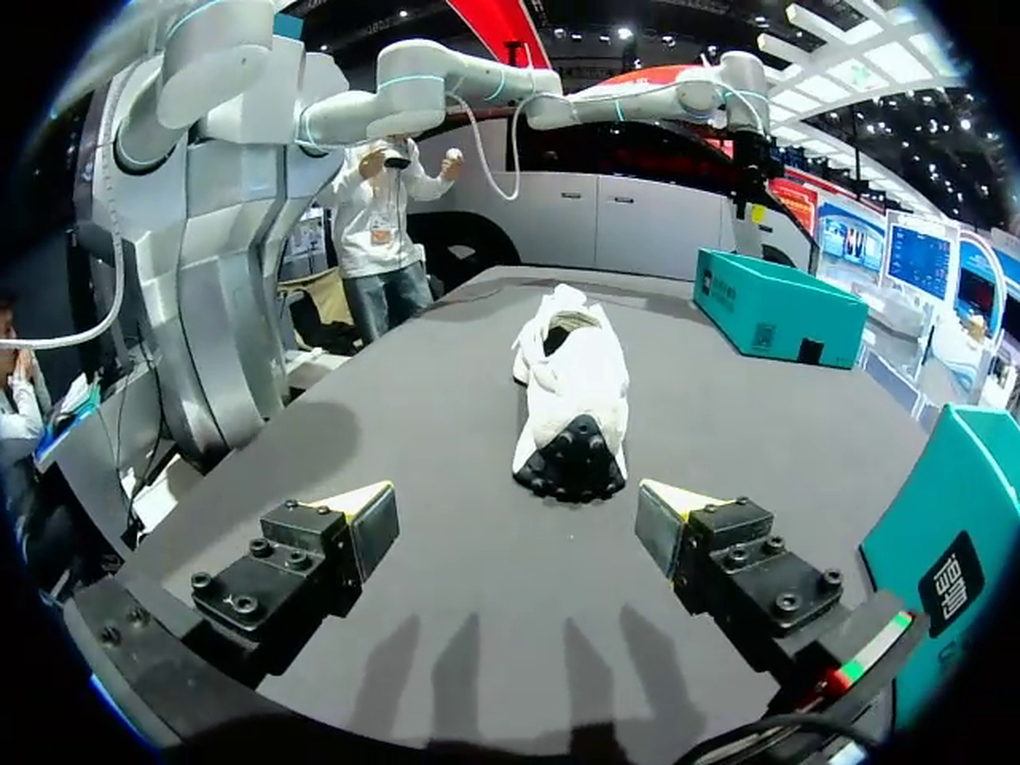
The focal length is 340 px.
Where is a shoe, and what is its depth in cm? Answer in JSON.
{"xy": [568, 458], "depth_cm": 21.4}
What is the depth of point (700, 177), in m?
2.111
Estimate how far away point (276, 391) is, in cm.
60.9
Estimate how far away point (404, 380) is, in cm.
41.8
